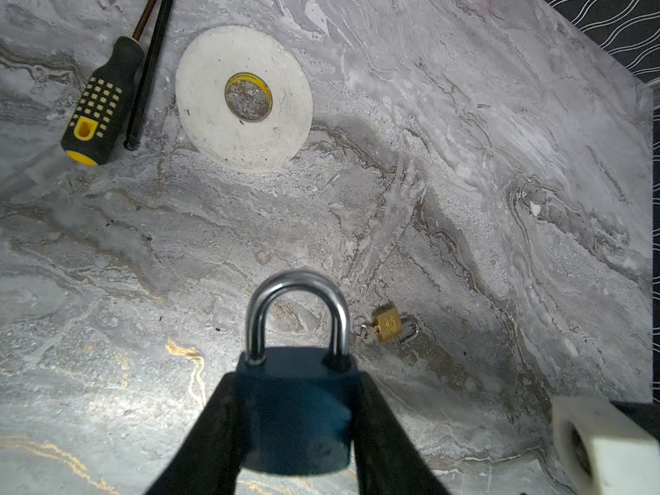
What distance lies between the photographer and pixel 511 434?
358mm

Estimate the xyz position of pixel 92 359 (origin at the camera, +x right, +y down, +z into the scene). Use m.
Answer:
(-0.166, 0.073, 0.179)

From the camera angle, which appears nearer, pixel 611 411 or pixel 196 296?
pixel 611 411

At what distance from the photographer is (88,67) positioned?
181 mm

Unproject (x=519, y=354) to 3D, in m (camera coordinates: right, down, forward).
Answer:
(0.224, 0.118, 0.371)

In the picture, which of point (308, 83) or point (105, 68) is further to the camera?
point (308, 83)

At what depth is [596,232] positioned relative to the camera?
459 mm

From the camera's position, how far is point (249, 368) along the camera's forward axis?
8.2 centimetres

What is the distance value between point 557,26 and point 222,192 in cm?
57.0

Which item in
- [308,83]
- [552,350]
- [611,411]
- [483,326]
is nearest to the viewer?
[611,411]

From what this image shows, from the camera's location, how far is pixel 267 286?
3.25 inches

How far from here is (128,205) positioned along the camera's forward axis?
19.1 centimetres

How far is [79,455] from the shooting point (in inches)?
6.91

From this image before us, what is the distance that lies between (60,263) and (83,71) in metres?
0.13

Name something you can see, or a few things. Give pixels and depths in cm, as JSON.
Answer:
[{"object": "screwdriver", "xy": [100, 103], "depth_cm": 16.4}, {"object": "thin black rod", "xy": [146, 76], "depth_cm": 19.2}, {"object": "tape roll", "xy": [242, 99], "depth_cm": 23.0}, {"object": "small brass padlock", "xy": [387, 324], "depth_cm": 27.7}]

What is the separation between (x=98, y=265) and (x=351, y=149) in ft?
0.78

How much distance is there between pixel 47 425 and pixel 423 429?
31.5 cm

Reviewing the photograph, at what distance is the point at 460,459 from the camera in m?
0.32
